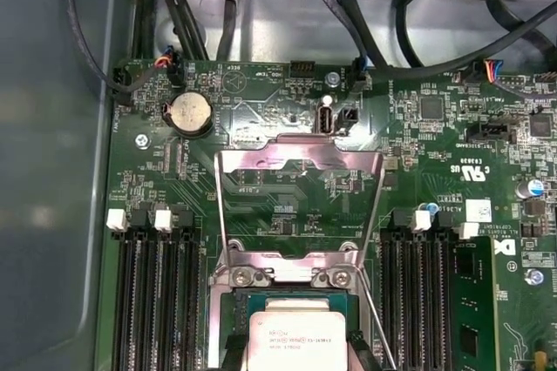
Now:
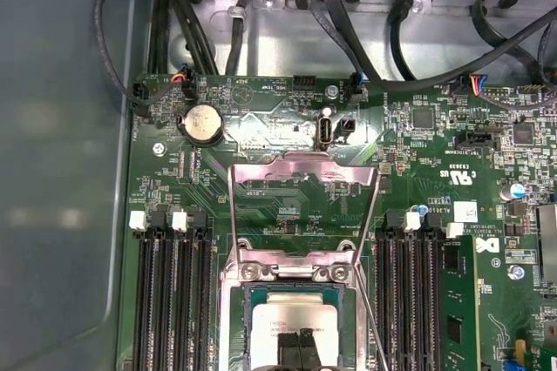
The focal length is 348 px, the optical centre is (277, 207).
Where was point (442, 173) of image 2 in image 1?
[453, 168]
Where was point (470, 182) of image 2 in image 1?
[483, 178]
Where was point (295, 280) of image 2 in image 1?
[292, 286]
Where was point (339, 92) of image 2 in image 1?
[340, 80]
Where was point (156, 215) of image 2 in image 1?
[137, 214]
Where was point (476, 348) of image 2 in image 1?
[495, 362]
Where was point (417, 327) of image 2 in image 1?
[427, 337]
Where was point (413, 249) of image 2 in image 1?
[422, 251]
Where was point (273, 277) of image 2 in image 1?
[267, 282]
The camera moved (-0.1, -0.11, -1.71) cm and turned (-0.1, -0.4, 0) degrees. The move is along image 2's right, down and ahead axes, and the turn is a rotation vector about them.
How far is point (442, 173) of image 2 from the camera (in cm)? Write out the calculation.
Match in image 1: (453, 168)
Lens distortion: small
With the camera's turn undone = (453, 168) rotated by (0.1, 0.4, 0) degrees = (456, 167)
Disparity in x = 456 - 442 = 14 px
Pixels from centre = 456 - 277 = 179 px
Depth = (focal length * move right - pixels from centre * move ahead) / disparity = (348 * (-0.1) - 179 * (-1.71)) / 14 = (-34.8 - (-306.09)) / 14 = 271.29 / 14 = 19.4 cm
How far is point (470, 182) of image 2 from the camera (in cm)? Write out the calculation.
Match in image 1: (483, 178)
Lens distortion: small
With the camera's turn undone = (483, 178) rotated by (0.1, 0.4, 0) degrees = (486, 177)
Disparity in x = 486 - 470 = 16 px
Pixels from centre = 486 - 277 = 209 px
Depth = (focal length * move right - pixels from centre * move ahead) / disparity = (348 * (-0.1) - 209 * (-1.71)) / 16 = (-34.8 - (-357.39)) / 16 = 322.59 / 16 = 20.2 cm
